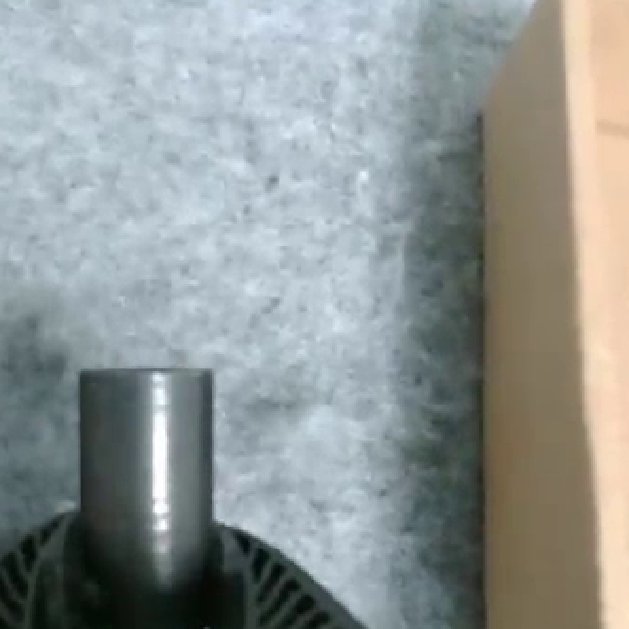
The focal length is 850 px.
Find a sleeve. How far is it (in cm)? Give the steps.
Pixel: (144, 485)
Opposite edges: (82, 503), (213, 503)
Apparent size = 213 - 82 = 131 px
True size ~ 1.8 cm
Depth = focal length * true size / apparent size = 850 * 1.8 / 131 = 11.7 cm
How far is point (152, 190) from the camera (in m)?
0.181
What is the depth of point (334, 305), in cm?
17.7
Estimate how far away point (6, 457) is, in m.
0.155
